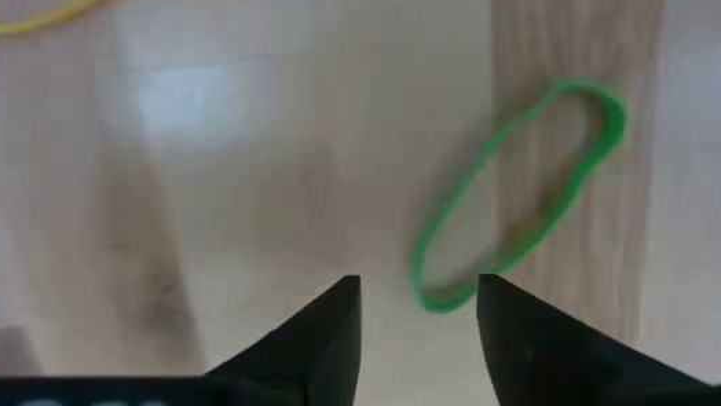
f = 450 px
Is the point at column 662, row 2 nearer than 4.7 cm to the camera or not?
no
Which is further into the scene, the point at column 83, row 37 or the point at column 373, row 328?
It would be the point at column 373, row 328.
What distance is the point at column 165, row 168 from the camera at? Roughly is fine.
11 cm from the camera.
What's the camera depth reading for the point at column 158, row 321? Roughly is fine.
12 cm or so.
Judge whether the point at column 161, row 204 lies more than 29 cm away from the camera.
no
Depth of the point at column 524, row 130 from the viewer? Roughly is fine.
Depth: 12 cm.
What is the true 3D distance from the point at column 662, row 2 to the point at column 524, row 130? Roughly is fine.
That's roughly 5 cm.
